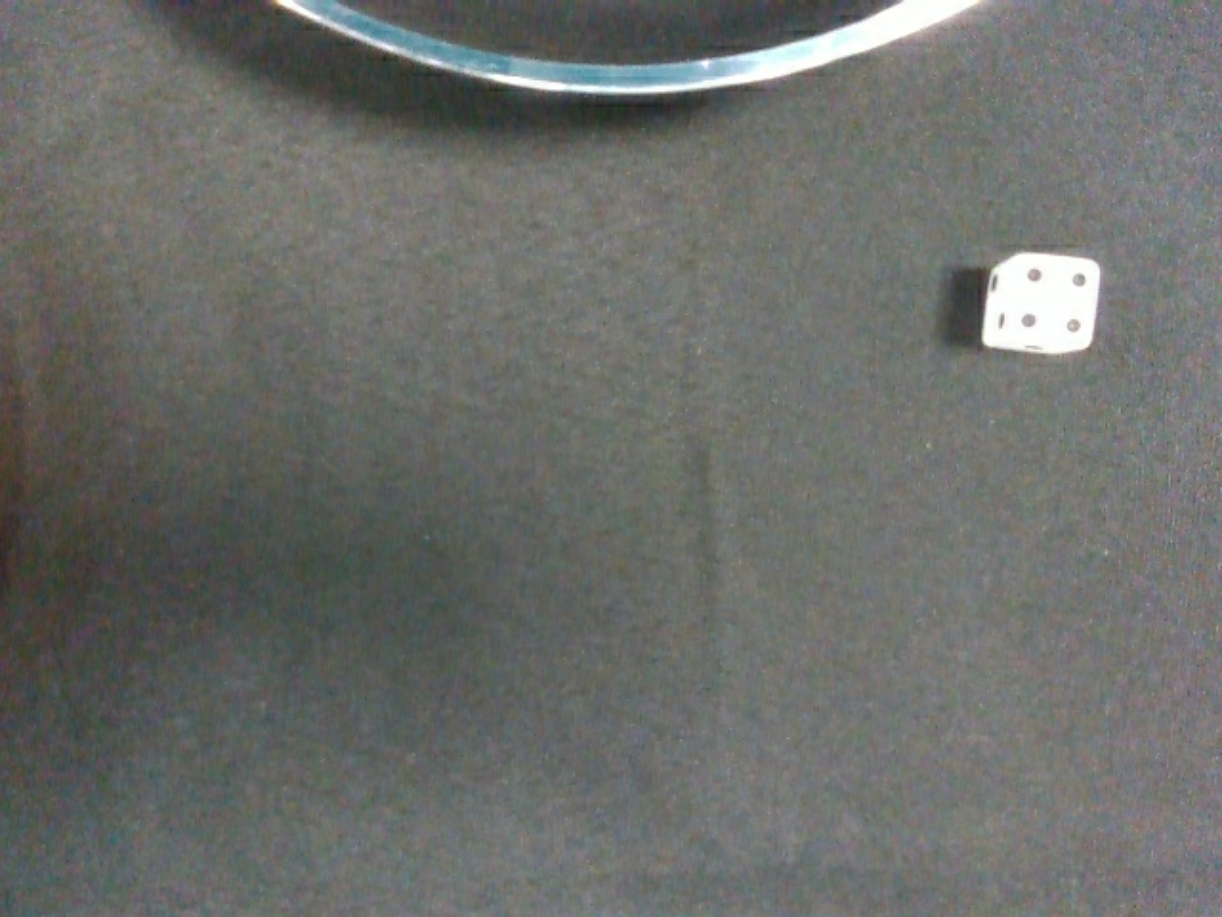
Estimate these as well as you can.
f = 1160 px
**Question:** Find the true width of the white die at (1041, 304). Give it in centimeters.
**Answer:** 2.0 centimeters.

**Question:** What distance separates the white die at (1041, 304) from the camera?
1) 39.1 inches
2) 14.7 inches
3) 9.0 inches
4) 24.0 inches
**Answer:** 3

